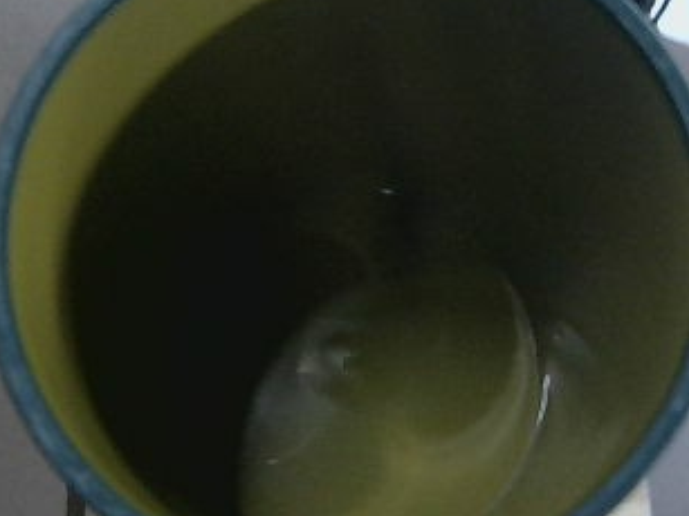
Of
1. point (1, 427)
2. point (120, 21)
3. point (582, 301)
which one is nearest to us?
point (120, 21)

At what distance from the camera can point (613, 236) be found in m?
0.136

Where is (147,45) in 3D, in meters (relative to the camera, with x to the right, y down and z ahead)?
(-0.024, -0.025, 0.123)

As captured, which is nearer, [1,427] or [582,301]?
[582,301]

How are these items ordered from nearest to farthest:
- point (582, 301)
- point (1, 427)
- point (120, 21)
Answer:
point (120, 21) → point (582, 301) → point (1, 427)

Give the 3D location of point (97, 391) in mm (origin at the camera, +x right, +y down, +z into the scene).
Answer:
(-34, 18, 146)

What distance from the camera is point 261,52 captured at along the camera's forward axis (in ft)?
0.459

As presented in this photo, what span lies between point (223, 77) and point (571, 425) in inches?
2.69

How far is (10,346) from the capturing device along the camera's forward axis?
9.9 centimetres

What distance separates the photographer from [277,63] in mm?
143

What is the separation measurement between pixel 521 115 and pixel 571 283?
2.7cm

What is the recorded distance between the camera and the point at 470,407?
17.2cm

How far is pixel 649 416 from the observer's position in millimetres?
113

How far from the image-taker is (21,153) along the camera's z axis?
0.105m

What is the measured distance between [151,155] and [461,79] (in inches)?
1.74

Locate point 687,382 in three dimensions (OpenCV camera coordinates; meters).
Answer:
(0.034, 0.012, 0.106)

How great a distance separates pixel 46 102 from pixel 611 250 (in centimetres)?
7.4

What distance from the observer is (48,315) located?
0.121 m

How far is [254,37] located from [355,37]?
0.014 meters

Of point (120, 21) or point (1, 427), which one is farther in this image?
point (1, 427)

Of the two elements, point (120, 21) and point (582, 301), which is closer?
point (120, 21)

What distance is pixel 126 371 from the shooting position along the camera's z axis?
160mm

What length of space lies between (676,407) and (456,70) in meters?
0.056
